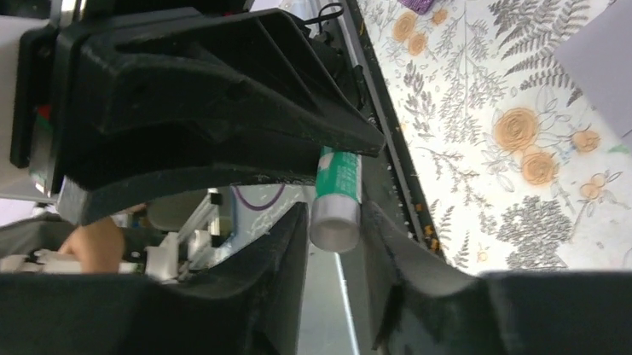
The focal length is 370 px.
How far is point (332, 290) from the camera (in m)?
0.481
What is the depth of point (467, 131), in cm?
36.5
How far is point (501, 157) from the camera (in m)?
0.333
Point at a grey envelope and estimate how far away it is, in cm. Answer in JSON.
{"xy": [627, 56], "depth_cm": 26.7}
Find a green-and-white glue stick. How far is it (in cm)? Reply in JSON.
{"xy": [336, 206], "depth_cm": 13.8}
